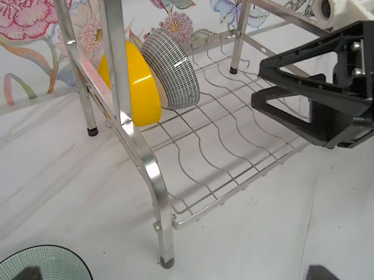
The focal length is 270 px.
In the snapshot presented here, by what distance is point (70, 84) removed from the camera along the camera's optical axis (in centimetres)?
54.6

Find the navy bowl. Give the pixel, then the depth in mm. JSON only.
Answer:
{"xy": [171, 73], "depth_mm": 340}

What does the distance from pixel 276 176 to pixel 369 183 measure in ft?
0.43

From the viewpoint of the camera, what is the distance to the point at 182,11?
1.960ft

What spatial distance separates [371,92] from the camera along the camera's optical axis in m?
0.19

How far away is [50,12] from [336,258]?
54.5cm

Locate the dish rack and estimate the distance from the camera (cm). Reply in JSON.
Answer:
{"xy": [110, 18], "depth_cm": 17.4}

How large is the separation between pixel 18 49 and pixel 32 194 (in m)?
0.25

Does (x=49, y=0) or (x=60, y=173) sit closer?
(x=60, y=173)

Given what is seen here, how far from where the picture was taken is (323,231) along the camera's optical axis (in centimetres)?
35.3

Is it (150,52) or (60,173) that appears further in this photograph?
(60,173)

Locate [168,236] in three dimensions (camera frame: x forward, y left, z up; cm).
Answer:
(26.6, 1.9, -8.6)

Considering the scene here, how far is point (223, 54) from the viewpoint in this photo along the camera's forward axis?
0.62 m

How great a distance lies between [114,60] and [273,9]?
32.8cm

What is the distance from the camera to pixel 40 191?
1.203ft

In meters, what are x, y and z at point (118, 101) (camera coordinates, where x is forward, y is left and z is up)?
(0.221, 0.057, 0.030)

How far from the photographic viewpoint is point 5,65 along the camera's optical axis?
460 millimetres

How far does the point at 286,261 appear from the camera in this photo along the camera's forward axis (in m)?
0.33

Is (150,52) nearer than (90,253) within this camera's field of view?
No

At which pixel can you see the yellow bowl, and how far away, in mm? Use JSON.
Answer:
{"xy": [141, 90], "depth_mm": 317}
